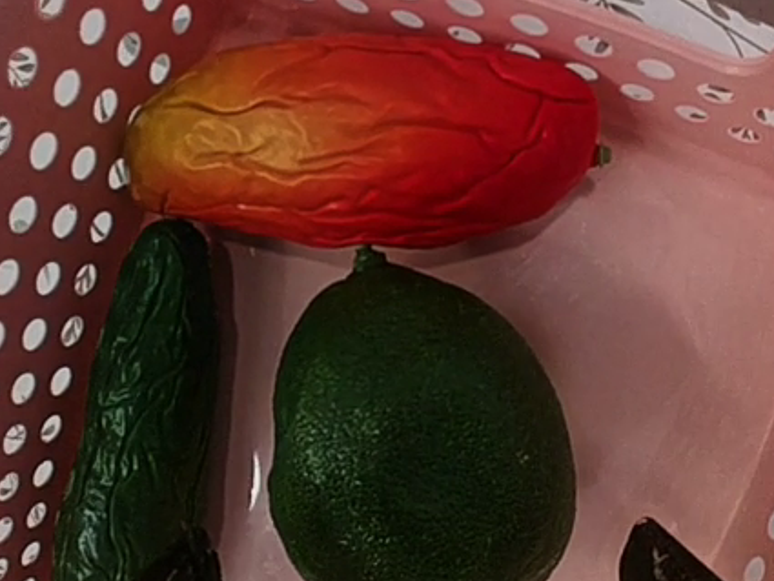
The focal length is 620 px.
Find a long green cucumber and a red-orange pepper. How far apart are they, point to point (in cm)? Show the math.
Long green cucumber: pixel (135, 498), depth: about 12.9 cm
Red-orange pepper: pixel (357, 139), depth: about 11.9 cm
Difference across the image: about 9.8 cm
Depth difference = 12.9 - 11.9 = 1.0 cm
Distance = sqrt(difference across the image^2 + depth difference^2) = sqrt(9.8^2 + 1.0^2) = 9.9 cm
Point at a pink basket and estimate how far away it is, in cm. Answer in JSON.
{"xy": [754, 308], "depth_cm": 15.3}
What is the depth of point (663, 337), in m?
0.155
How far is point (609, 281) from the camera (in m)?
0.158
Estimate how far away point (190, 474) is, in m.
0.142
